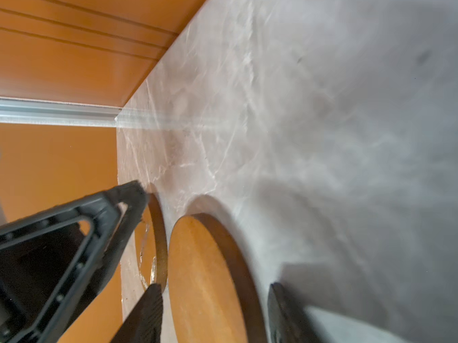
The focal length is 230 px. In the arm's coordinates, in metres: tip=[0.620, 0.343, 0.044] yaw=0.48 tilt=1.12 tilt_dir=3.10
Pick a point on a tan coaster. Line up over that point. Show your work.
Tan coaster: pixel (214, 297)
Going straight down, the gripper lands at: (260, 280)
Offset right in the image ≈ -0.024 m
Offset up in the image ≈ -0.016 m
Image right, in the arm's axes = (cos(yaw), sin(yaw)) = (cos(0.48), sin(0.48)) = (0.887, 0.462)
Image up, in the arm's axes = (-sin(yaw), cos(yaw)) = (-0.462, 0.887)
Move = offset right · image right + offset up · image up = -0.024 · (0.887, 0.462) + (-0.016) · (-0.462, 0.887) = (-0.014, -0.025) m
New position = tip + move = (0.620, 0.343) + (-0.014, -0.025) = (0.606, 0.318) m
Length of the move = √((-0.014)² + (-0.025)²) = 0.029 m
Lined up before moving (within 0.02 m)? 0.029 ≥ 0.02, so no
